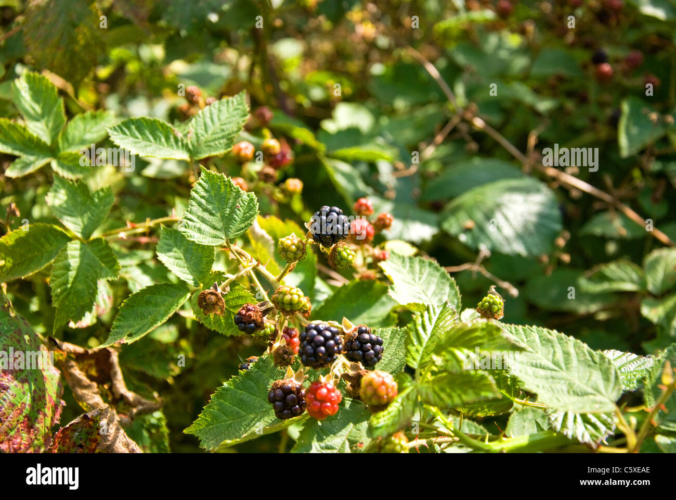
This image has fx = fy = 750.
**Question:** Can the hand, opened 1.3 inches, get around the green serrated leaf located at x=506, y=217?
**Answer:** no

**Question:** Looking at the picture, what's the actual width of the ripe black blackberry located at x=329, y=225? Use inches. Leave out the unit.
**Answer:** 0.7

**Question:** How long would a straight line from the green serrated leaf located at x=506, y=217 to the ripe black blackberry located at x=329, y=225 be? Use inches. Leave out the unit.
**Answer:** 8.3

